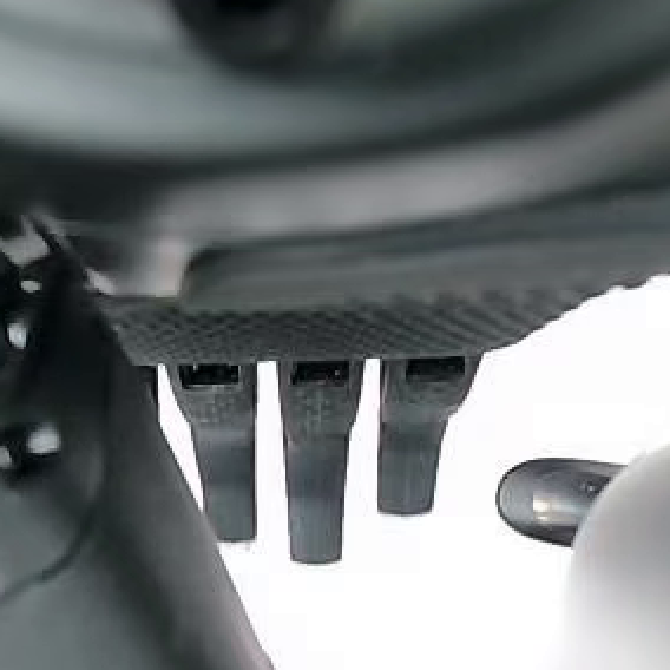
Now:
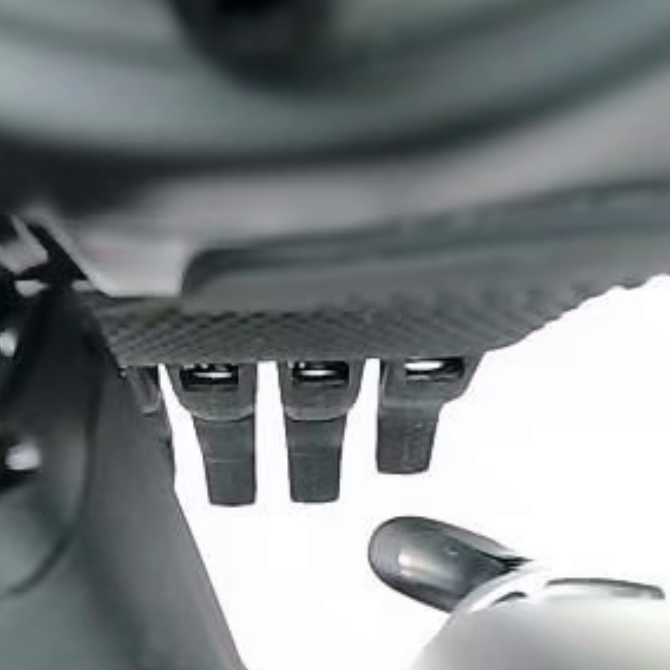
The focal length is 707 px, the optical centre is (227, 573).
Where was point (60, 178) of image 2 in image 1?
on the gripper
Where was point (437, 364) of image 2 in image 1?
on the gripper
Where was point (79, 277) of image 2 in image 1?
on the gripper
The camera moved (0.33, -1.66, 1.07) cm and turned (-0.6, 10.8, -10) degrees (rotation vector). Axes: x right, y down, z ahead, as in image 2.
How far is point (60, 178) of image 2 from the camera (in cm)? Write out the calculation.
Same point in image 1: it moves with the camera, so can't triangulate
Depth by eye ≈ 4.7 cm
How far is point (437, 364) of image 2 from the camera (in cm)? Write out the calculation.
Same point in image 1: it moves with the camera, so can't triangulate
Depth by eye ≈ 12.5 cm
